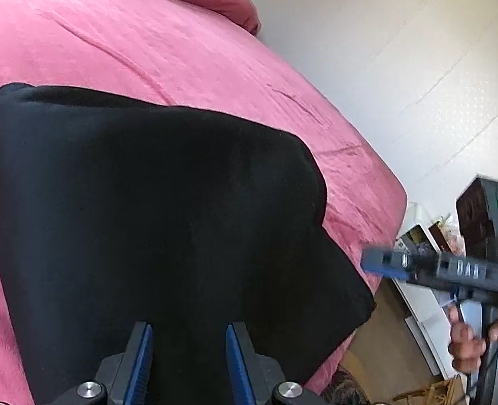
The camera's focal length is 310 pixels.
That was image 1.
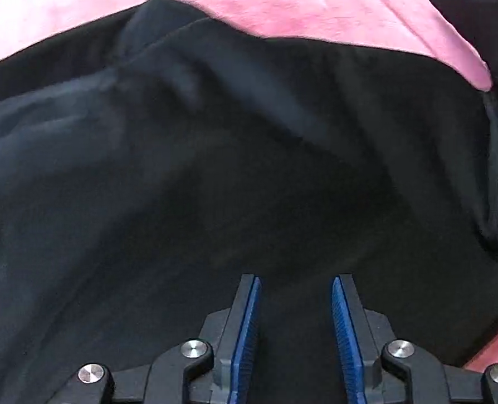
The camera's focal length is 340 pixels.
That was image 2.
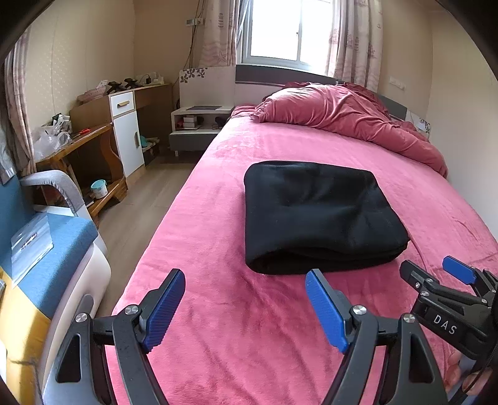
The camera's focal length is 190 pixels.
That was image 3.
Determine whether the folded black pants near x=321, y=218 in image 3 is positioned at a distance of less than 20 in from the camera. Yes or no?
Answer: yes
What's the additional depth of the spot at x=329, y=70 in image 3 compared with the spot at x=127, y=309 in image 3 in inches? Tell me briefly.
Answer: Approximately 47.6 in.
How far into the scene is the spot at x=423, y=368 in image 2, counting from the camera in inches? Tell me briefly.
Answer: 2.6 in from the camera.
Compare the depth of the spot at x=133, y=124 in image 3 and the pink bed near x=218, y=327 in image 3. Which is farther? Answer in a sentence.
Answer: The spot at x=133, y=124 in image 3 lies farther out.
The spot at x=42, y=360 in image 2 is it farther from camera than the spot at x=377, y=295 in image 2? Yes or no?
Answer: no
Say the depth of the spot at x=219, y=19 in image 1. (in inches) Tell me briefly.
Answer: Approximately 47.6 in.
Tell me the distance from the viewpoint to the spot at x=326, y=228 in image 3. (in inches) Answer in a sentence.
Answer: The depth is 9.9 in.
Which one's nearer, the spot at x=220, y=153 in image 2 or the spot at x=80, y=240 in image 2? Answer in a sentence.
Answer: The spot at x=80, y=240 in image 2 is in front.
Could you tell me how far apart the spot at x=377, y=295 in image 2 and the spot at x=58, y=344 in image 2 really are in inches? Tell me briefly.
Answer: approx 6.1 in
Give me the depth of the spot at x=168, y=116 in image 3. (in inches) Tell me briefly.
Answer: Maybe 65.7 in.
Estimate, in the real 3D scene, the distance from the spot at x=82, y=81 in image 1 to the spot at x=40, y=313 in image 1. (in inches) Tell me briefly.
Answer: approx 11.1 in
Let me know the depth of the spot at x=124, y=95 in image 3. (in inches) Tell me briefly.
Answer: Depth: 36.4 in.
